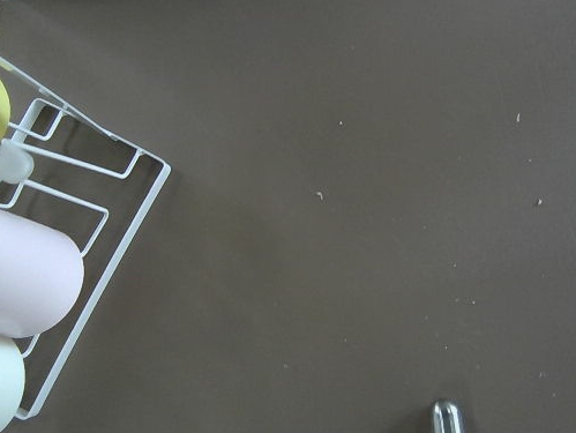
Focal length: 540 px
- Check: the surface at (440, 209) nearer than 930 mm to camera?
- yes
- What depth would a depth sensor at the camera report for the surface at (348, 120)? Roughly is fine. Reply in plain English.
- 450 mm.
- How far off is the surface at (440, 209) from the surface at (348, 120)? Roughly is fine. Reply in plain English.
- About 106 mm.
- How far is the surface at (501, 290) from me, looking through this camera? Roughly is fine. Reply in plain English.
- I'd estimate 418 mm.
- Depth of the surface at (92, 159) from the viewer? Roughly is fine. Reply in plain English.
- Roughly 465 mm.
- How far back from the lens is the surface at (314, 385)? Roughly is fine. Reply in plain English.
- Roughly 419 mm from the viewpoint.
